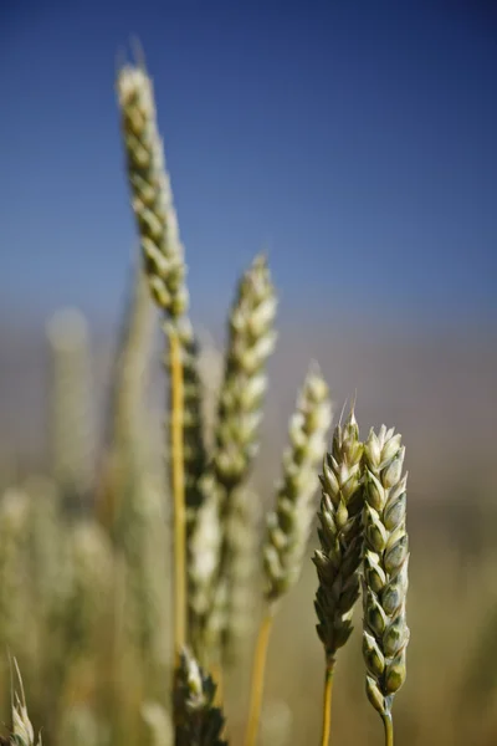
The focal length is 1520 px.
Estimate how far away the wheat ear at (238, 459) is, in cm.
56.9
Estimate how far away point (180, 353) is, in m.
0.560
